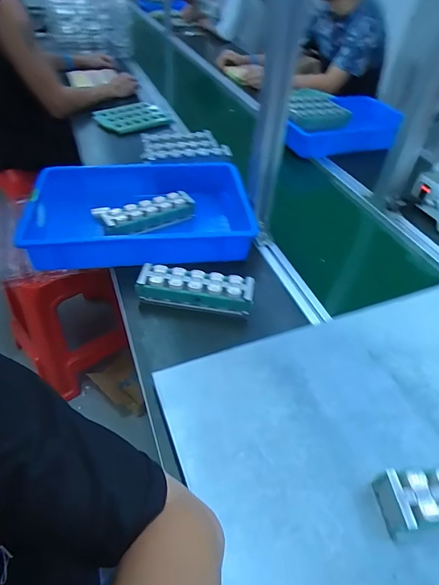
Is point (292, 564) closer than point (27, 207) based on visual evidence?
Yes

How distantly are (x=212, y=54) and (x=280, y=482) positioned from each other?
2.59m

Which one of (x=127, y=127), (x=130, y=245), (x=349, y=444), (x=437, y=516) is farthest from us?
(x=127, y=127)

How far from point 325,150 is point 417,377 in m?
0.83

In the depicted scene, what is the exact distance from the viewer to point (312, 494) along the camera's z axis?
41.9 centimetres

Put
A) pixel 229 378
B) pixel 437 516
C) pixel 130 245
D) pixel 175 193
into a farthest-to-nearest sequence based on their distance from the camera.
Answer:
pixel 175 193 → pixel 130 245 → pixel 229 378 → pixel 437 516

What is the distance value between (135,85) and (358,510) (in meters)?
1.44

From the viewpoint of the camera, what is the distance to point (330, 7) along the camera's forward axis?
161.7 centimetres

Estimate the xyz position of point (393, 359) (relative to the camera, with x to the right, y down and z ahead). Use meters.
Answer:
(0.259, 0.100, 0.552)

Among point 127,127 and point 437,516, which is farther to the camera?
point 127,127

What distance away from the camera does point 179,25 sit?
7.641ft

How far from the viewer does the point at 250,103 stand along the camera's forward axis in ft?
5.09

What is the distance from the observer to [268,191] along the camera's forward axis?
2.679 ft

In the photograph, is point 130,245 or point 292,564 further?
point 130,245

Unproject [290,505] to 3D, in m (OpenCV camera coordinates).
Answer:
(0.079, 0.237, 0.411)

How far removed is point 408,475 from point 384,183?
722mm

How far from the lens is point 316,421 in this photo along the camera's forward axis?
0.49 metres

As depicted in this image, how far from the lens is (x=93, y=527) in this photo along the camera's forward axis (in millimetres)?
244

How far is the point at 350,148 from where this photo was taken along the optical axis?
1.15m

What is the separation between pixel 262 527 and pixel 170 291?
0.36m

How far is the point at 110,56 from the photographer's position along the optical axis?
1.64 m

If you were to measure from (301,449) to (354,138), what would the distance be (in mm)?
972

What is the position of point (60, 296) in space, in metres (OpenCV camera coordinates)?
(-0.460, 0.012, 1.068)
